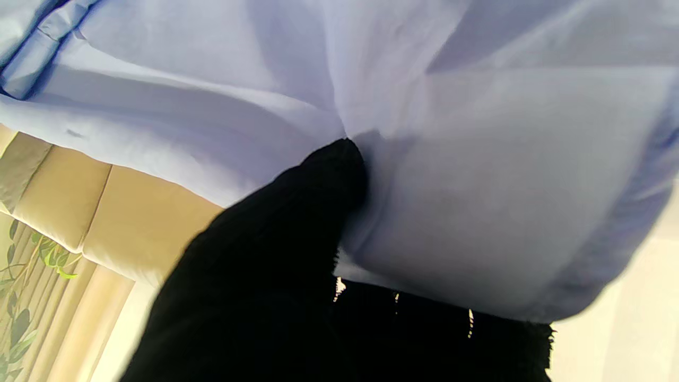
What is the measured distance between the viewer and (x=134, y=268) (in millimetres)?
408

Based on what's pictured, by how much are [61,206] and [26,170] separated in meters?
0.16

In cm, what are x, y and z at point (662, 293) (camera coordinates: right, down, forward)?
(27.4, 8.4, 24.2)

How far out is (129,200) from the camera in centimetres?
44.7

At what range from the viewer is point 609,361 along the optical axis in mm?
242

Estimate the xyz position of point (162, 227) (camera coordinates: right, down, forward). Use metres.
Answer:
(-0.260, 0.046, 0.414)

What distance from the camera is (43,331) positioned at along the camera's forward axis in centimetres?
43.5

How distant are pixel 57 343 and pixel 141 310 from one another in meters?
0.16

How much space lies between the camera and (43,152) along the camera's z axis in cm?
55.2

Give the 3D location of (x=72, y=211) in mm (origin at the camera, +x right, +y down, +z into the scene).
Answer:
(-453, 26, 478)

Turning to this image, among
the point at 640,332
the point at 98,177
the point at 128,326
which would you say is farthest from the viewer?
the point at 98,177

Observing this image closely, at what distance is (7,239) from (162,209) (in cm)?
36.5

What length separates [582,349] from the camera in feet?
0.82

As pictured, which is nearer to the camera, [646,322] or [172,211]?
[646,322]

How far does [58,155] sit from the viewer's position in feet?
1.75

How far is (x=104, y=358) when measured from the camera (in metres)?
0.39

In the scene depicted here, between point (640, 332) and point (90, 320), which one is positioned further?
point (90, 320)

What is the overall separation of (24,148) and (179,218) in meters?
0.47

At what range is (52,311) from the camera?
0.44m

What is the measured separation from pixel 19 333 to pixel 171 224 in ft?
1.07

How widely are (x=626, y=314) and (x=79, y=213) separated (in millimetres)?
720

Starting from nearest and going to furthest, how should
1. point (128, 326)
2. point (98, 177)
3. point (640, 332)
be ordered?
1. point (640, 332)
2. point (128, 326)
3. point (98, 177)

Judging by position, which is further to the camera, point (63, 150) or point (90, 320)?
point (63, 150)
